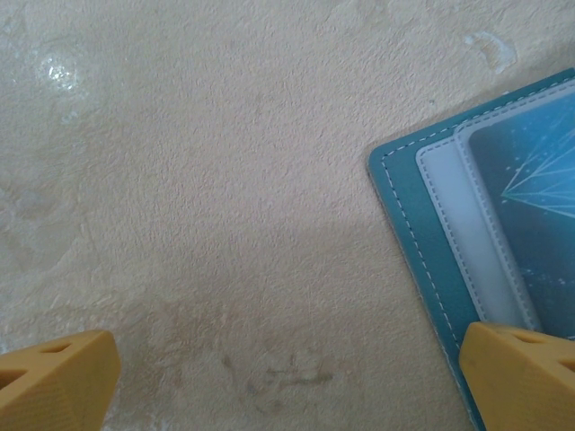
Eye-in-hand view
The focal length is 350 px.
Camera-to-teal credit card @ (530, 180) range, in cm? Answer: It's 9 centimetres away.
From this vantage point, how far off is the point at (400, 134), in cm? Answer: Approximately 10 centimetres.
How far off is the point at (412, 384) from the point at (403, 100), in cm? Answer: Around 8 centimetres.
So how far away from us is the point at (267, 273) in this picture, in cm? Answer: I'd say 10 centimetres.
